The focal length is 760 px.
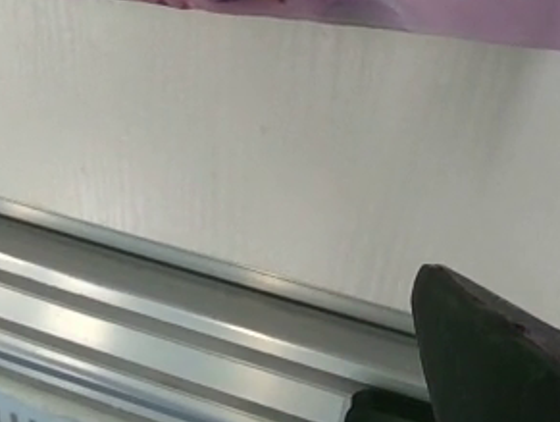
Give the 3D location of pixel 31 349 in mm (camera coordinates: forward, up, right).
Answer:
(338, -63, -114)

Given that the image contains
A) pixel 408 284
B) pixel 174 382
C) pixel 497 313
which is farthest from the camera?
pixel 174 382

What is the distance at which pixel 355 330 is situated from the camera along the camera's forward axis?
284 millimetres

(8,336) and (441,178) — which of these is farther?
(8,336)

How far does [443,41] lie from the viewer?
0.21 metres

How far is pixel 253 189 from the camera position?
0.26 m

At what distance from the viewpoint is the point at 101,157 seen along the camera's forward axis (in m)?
0.27

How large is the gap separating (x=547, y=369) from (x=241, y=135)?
16.0 centimetres

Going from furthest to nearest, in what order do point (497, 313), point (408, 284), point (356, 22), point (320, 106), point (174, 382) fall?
1. point (174, 382)
2. point (408, 284)
3. point (320, 106)
4. point (356, 22)
5. point (497, 313)

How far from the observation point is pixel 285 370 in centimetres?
30.2

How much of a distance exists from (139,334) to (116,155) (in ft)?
0.28

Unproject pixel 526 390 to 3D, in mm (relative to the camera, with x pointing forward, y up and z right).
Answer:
(104, -24, 32)

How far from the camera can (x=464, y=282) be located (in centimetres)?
13.6

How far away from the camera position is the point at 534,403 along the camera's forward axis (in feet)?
0.34

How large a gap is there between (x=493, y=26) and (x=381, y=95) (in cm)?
3.7

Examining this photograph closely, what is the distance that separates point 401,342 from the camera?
0.925 ft

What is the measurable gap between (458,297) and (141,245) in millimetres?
177

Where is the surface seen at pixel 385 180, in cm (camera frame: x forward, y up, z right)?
(23.9, 1.0, 3.2)

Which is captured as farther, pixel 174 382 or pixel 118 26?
pixel 174 382

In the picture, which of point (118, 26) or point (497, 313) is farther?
point (118, 26)

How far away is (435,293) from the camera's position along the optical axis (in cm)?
14.1

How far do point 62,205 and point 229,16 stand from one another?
11.0cm

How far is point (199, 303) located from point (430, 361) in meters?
0.16
